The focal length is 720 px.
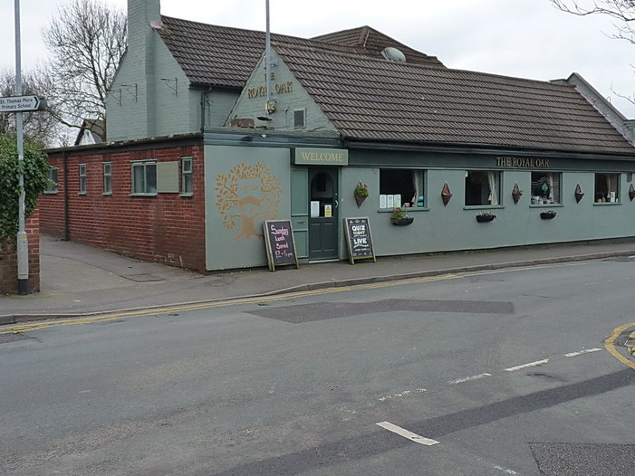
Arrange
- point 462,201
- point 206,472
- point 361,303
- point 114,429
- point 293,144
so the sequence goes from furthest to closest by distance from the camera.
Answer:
point 462,201 → point 293,144 → point 361,303 → point 114,429 → point 206,472

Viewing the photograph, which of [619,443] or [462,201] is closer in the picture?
[619,443]

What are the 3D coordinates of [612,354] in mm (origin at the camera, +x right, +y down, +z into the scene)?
(3899, 1537, 9430)

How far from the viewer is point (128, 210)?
2028cm

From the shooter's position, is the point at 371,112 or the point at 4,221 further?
the point at 371,112

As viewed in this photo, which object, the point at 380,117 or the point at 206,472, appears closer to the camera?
the point at 206,472

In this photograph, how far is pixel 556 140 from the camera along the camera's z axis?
25003 millimetres

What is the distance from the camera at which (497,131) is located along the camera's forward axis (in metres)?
23.6

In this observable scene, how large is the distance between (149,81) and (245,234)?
49.4ft

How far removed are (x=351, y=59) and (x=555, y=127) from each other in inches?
321

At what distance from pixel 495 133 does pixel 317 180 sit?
7213mm

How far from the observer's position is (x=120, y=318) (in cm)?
1223

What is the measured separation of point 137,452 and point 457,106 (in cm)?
2000

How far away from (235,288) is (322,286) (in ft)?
6.34

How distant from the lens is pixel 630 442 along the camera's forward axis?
239 inches

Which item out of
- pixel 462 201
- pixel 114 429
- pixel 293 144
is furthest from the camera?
pixel 462 201

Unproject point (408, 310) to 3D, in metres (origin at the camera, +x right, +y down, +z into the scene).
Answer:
(1.60, 1.27, 12.64)

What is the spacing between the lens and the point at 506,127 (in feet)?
79.2

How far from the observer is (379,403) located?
23.4 feet

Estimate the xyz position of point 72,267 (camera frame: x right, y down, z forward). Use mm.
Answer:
(-5888, 699, 17787)

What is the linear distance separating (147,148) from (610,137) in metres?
17.9

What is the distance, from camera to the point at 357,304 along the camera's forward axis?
13.5 metres

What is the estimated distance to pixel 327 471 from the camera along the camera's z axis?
5389 millimetres
